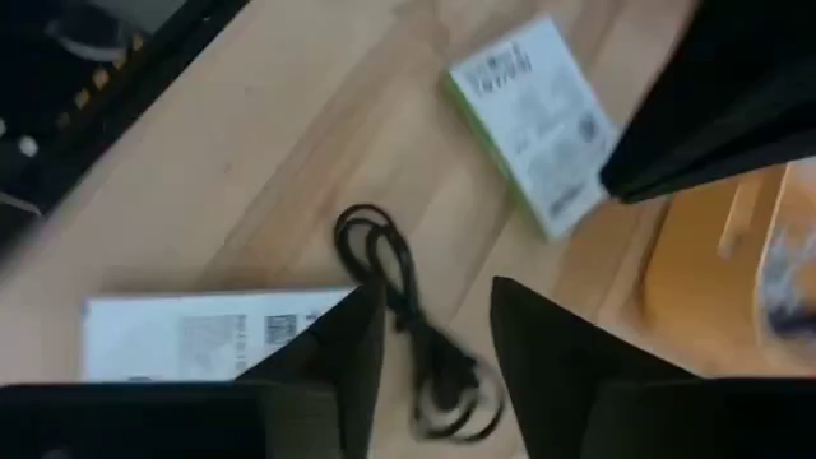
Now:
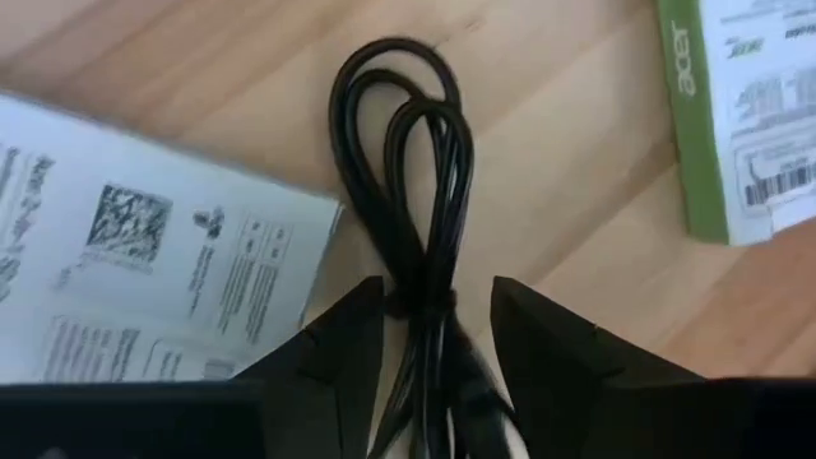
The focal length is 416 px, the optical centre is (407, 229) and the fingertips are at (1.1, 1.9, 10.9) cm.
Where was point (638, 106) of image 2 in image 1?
[488, 182]
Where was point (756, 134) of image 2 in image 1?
[543, 183]
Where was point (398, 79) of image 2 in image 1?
[362, 221]
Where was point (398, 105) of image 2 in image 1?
[367, 232]
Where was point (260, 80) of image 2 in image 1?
[304, 246]
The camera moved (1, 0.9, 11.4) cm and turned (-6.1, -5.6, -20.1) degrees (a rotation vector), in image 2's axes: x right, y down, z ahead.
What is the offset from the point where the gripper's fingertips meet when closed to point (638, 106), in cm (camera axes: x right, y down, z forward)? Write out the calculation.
Match in image 1: (488, 182)
Lens distortion: small
Without the rotation = (488, 182) rotated by (6.1, 5.6, 20.1) degrees = (552, 175)
Parallax in x = 552 − 638 = -86 px
Pixels from centre = 552 − 407 = 145 px
Depth = (focal length × move right − pixels from centre × move ahead) ÷ parallax = (416 × 1 − 145 × 11.4) ÷ (-86) = (416 − 1653) ÷ (-86) = -1237 ÷ (-86) = 14.4 cm
Right of the camera = (x − centre x) × depth ÷ focal length = (638 − 407) × 14.4 ÷ 416 = 8.0 cm
Down from the camera = (y − centre y) × depth ÷ focal length = (106 − 229) × 14.4 ÷ 416 = -4.3 cm
From the fingertips = (right, down, depth) − fingertips = (8.0, -4.3, 14.4) − (1.1, 1.9, 10.9) = (6.9, -6.2, 3.5) cm
If I closed now, would that point be between the fingertips? no
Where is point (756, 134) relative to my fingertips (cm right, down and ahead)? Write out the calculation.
Match in image 1: (543, 183)
Lens distortion: small
Without the rotation = (543, 183) rotated by (6.1, 5.6, 20.1) degrees = (607, 196)
Parallax in x = 607 − 756 = -149 px
Pixels from centre = 607 − 407 = 200 px
Depth = (focal length × move right − pixels from centre × move ahead) ÷ parallax = (416 × 1 − 200 × 11.4) ÷ (-149) = (416 − 2280) ÷ (-149) = -1864 ÷ (-149) = 12.5 cm
Right of the camera ≈ 10.7 cm
Down from the camera ≈ -2.9 cm
From the fingertips = (right, down, depth) − fingertips = (10.7, -2.9, 12.5) − (1.1, 1.9, 10.9) = (9.6, -4.8, 1.6) cm
If I closed now, would that point be between the fingertips? no
